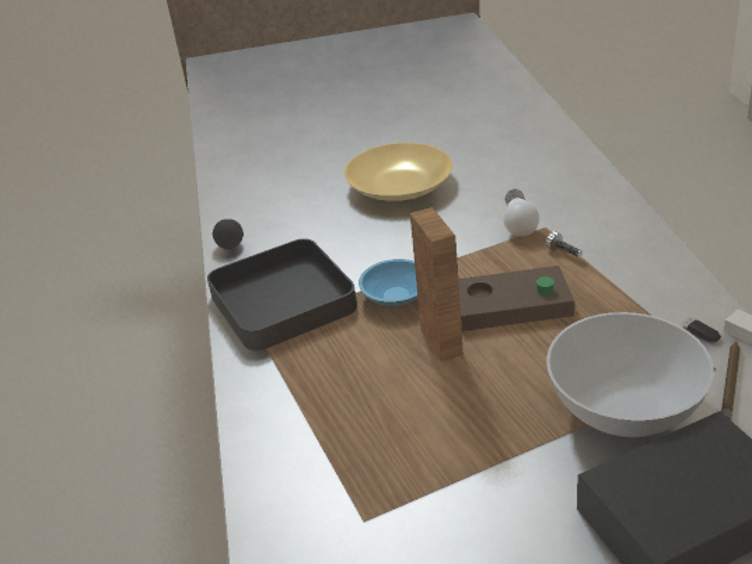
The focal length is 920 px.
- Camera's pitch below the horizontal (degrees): 35
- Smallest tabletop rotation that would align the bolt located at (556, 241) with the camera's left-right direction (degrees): 51
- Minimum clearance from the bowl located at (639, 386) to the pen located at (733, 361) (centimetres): 3
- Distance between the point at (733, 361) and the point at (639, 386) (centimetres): 10
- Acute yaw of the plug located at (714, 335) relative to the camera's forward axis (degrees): 31
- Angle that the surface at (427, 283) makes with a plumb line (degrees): 0
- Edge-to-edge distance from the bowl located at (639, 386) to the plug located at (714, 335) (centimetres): 7
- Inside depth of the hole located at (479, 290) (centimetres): 1
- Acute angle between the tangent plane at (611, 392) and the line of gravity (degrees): 90
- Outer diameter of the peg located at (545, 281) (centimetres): 2
